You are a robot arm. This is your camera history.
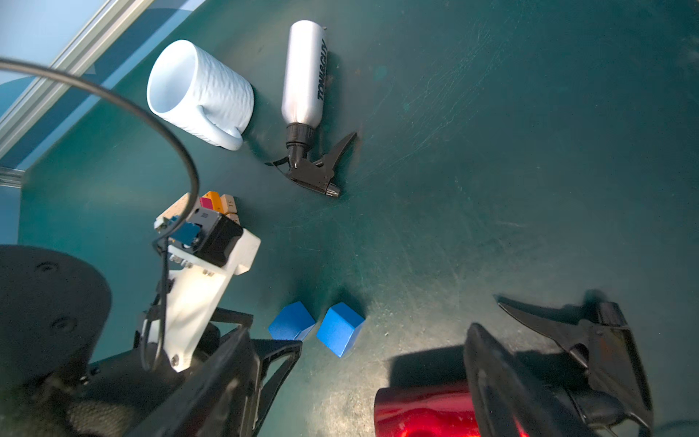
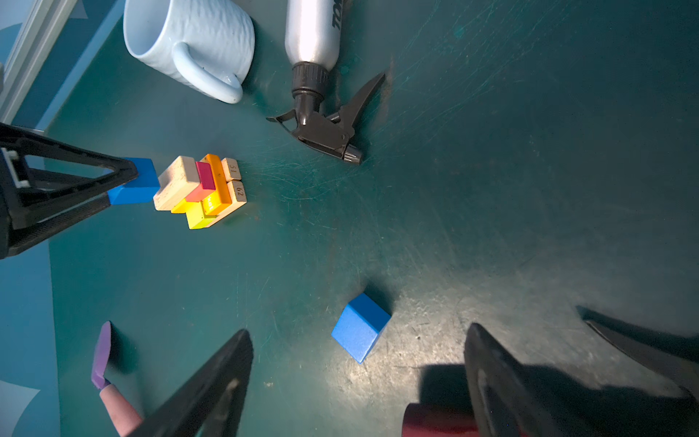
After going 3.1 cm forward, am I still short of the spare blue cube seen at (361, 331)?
Yes.
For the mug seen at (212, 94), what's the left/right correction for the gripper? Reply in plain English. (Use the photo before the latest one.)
It comes to 16.3 cm left.
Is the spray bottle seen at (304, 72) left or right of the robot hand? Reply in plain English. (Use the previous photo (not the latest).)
left
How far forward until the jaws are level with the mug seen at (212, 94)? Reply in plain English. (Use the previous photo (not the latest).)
The mug seen at (212, 94) is 25.3 cm ahead.
